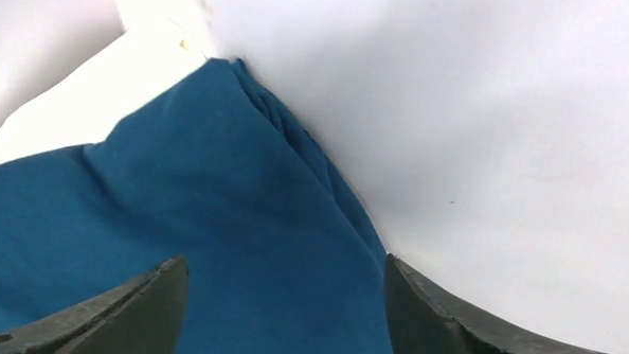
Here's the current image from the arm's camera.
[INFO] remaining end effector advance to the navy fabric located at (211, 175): 7.6 cm
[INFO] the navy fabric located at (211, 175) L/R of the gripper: left
